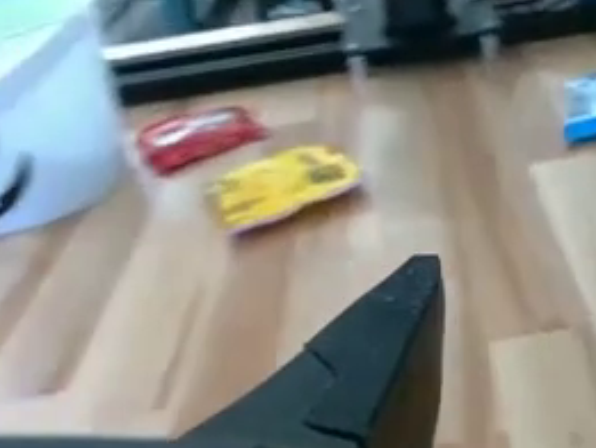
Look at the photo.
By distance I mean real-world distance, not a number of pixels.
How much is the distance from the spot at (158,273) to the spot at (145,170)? 134 millimeters
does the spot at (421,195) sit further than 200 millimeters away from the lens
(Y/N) Y
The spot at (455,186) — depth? 411 millimeters
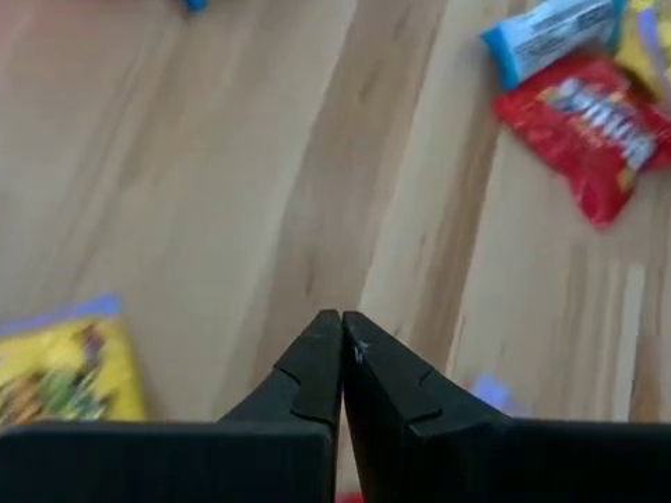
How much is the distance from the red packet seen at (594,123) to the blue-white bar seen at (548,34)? 49 millimeters
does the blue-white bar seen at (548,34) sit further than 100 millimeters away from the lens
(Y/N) Y
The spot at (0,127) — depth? 177 millimeters
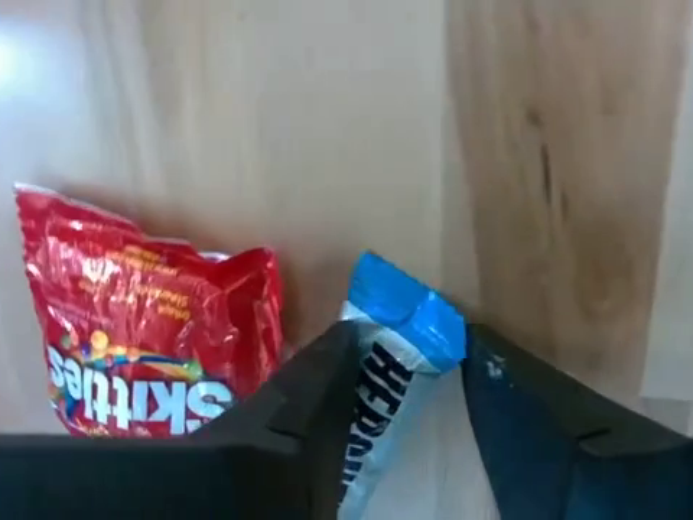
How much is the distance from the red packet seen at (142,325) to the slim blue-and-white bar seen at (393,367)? 53 millimeters
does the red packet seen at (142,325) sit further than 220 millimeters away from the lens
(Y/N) N
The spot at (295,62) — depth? 94 millimeters
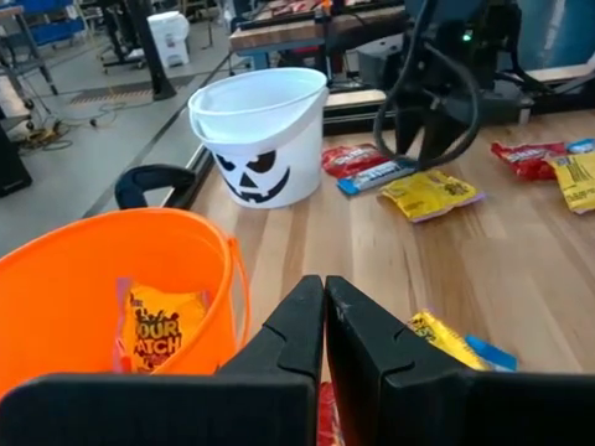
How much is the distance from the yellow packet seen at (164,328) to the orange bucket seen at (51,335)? 67 millimeters
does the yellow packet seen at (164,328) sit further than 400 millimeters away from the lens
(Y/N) N
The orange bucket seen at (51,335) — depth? 236 millimeters
